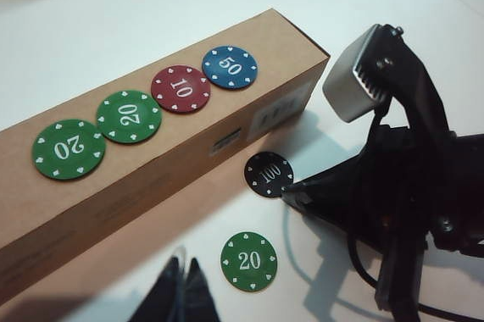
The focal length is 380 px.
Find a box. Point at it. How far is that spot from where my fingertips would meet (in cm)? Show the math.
Where the fingertips would meet: pixel (182, 273), depth: about 9.5 cm
Box: pixel (1, 198), depth: about 19.9 cm
Forward = object depth - fingertip depth = 19.9 - 9.5 = 10.4 cm
Right of the fingertips: about -10.3 cm
Down from the fingertips: about 0.3 cm
Distance = sqrt(forward^2 + right^2 + down^2) = sqrt(10.4^2 + (-10.3)^2 + 0.3^2) = 14.6 cm
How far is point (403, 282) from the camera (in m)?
0.180
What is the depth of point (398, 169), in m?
0.224
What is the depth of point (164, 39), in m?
0.367
